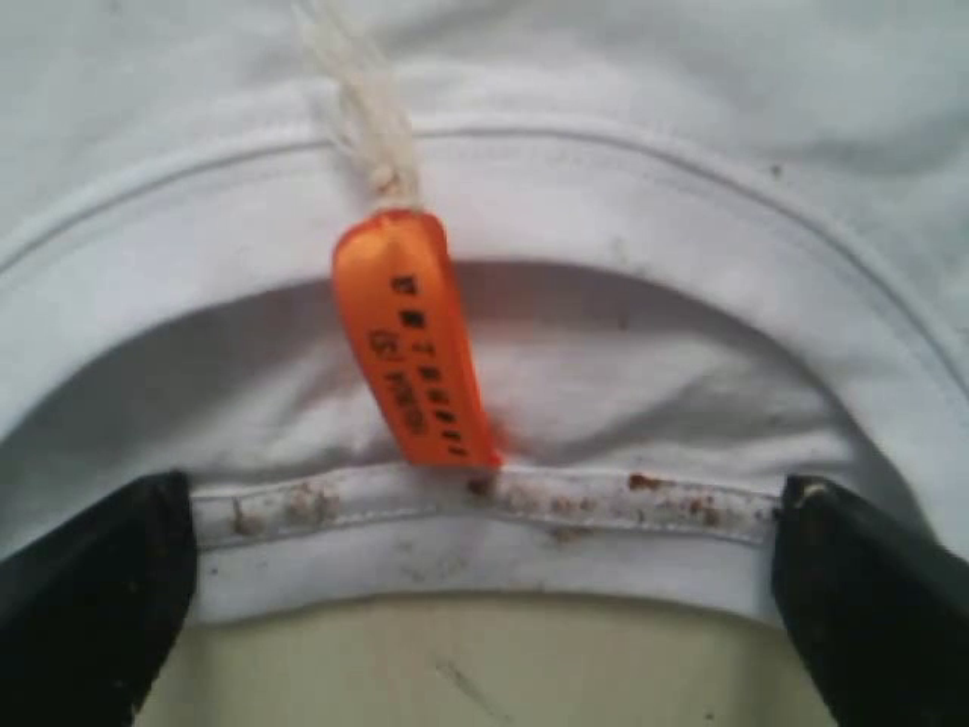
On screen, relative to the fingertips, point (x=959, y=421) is higher.
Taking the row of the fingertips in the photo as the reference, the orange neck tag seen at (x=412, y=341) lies above it.
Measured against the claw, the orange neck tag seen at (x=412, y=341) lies left.
